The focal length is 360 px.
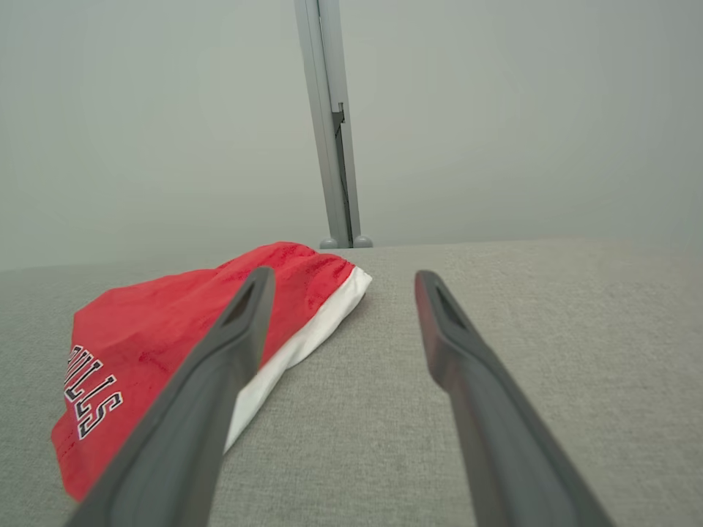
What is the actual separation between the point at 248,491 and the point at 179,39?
690 mm

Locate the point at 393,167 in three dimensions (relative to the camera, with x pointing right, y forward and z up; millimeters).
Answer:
(77, 665, 179)

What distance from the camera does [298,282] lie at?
0.281 m

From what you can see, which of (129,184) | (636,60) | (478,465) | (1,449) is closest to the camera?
(478,465)

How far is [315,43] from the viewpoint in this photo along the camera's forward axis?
580 millimetres

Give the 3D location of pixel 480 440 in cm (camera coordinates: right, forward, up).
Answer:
(2.3, 6.5, -3.2)

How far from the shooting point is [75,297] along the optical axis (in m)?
0.396

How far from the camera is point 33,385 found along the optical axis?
0.272 m

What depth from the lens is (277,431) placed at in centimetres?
21.9

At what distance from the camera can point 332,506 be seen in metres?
0.180

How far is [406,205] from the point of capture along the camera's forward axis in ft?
2.295

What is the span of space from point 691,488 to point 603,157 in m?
0.592

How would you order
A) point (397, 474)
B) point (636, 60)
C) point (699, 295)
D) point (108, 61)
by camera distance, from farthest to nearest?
point (108, 61) > point (636, 60) > point (699, 295) > point (397, 474)

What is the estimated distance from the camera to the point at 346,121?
2.081 ft

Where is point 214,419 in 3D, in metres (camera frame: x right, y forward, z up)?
(-0.026, 0.067, -0.029)

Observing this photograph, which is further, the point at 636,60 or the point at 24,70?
the point at 24,70

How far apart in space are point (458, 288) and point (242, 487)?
0.765 feet

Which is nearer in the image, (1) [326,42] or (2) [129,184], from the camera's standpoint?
(1) [326,42]

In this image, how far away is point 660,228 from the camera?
0.657 meters

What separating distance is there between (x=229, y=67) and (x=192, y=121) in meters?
0.124

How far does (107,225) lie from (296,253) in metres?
0.703

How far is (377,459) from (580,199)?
0.645m

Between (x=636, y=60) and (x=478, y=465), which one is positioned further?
(x=636, y=60)
